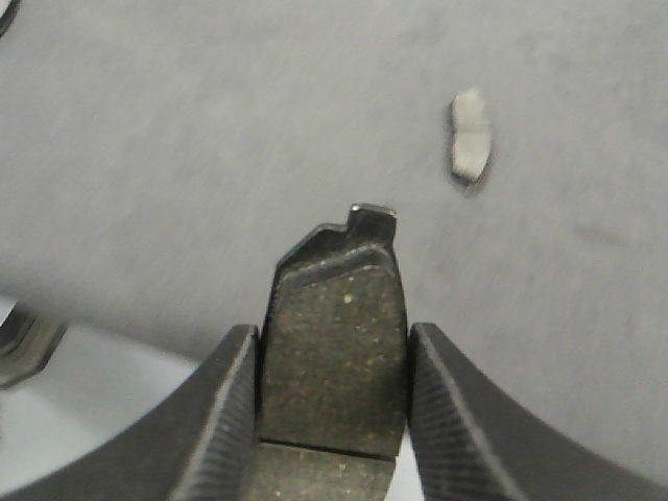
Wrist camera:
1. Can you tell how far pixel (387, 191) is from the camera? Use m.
0.470 meters
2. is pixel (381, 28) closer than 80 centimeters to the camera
Yep
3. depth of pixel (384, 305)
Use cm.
12.1 centimeters
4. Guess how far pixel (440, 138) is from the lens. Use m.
0.492 meters
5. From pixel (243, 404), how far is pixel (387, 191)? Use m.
0.383 meters
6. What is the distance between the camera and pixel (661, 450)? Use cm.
37.0 centimeters
